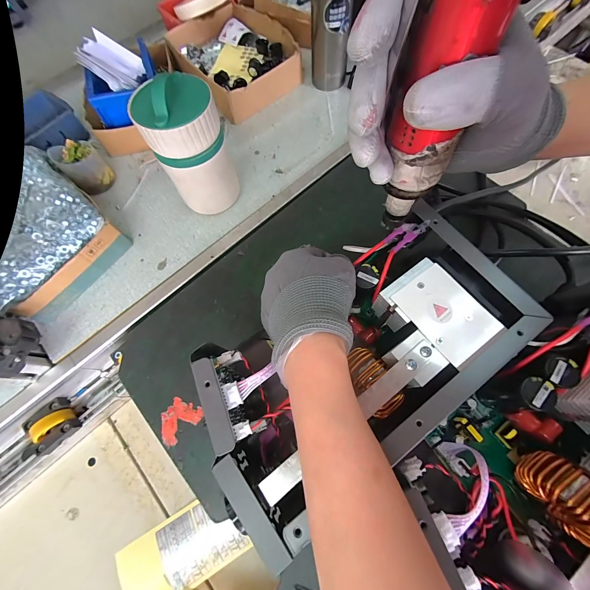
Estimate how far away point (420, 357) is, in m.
0.184
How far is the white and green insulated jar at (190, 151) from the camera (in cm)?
36.8
